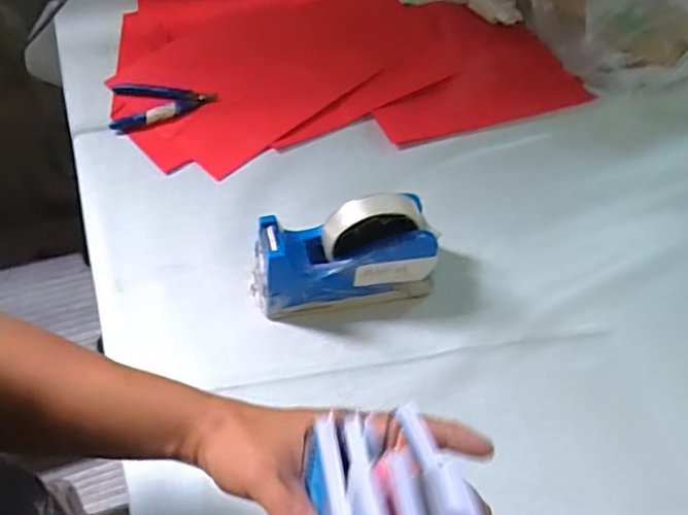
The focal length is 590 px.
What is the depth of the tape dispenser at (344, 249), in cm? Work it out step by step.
Edge pixels: (252, 272), (438, 242)
Physical span: about 16.5 cm
Apparent span = sqrt((438 - 252)^2 + (272 - 242)^2) = 188 px
Depth = focal length * physical span / apparent span = 590 * 16.5 / 188 = 51.8 cm
